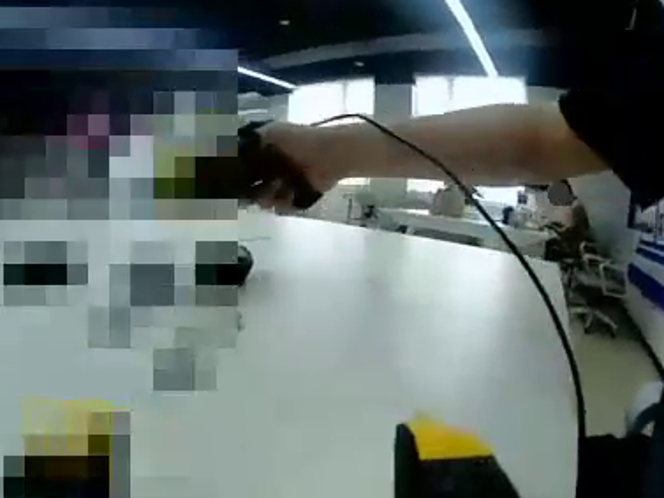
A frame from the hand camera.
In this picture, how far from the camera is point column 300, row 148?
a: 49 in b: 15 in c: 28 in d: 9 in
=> b
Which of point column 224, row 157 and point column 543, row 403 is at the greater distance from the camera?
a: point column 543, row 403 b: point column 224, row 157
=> b
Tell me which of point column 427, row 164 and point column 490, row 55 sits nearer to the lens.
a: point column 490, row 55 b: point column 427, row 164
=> b
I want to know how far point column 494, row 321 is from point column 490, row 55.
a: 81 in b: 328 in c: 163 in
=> c
